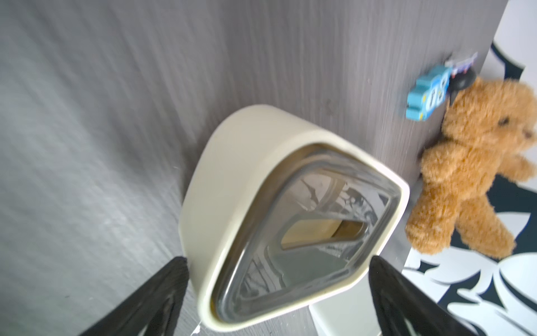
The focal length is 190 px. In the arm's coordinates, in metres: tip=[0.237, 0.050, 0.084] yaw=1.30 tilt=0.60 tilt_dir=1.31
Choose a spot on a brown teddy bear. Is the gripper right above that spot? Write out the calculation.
Brown teddy bear: pixel (491, 117)
Where the gripper would land: (222, 193)
Gap right in the image ≈ 0.413 m
Gap up in the image ≈ 0.013 m
Image right, in the arm's axes = (cos(yaw), sin(yaw)) = (cos(1.30), sin(1.30)) = (0.267, 0.964)
Image up, in the arm's axes = (-sin(yaw), cos(yaw)) = (-0.964, 0.267)
Move = gap right × image right + gap up × image up = 0.413 × (0.267, 0.964) + 0.013 × (-0.964, 0.267) = (0.098, 0.402) m
Target = tip + move = (0.237, 0.050) + (0.098, 0.402) = (0.335, 0.452) m
Distance to move = √(0.098² + 0.402²) = 0.414 m
Lined up (within 0.02 m)? 0.414 ≥ 0.02, so no
